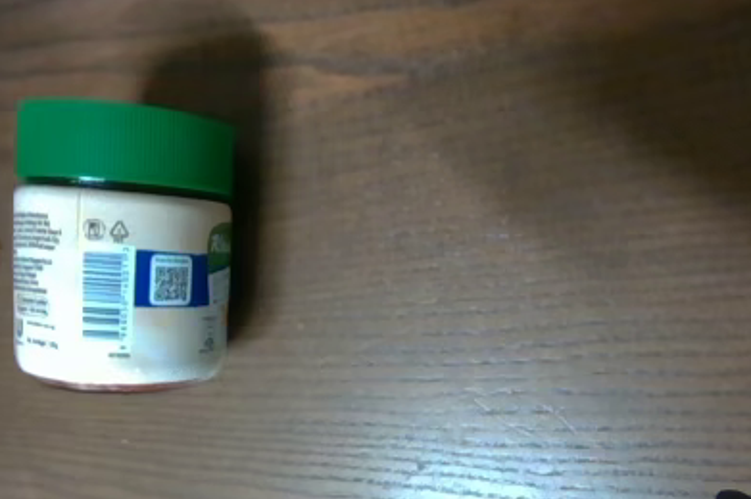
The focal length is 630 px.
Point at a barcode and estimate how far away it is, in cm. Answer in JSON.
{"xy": [106, 265], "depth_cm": 17.7}
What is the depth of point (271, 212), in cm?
22.5
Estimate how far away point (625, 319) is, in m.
0.187
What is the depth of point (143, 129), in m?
0.177
